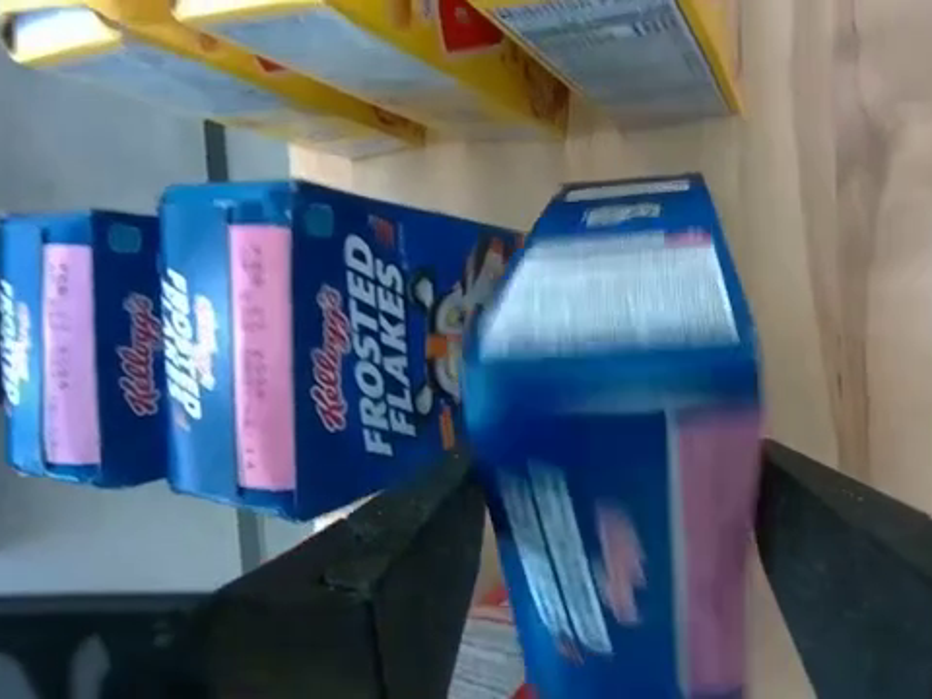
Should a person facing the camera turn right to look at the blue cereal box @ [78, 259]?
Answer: yes
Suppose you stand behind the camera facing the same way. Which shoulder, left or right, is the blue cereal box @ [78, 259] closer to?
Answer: left
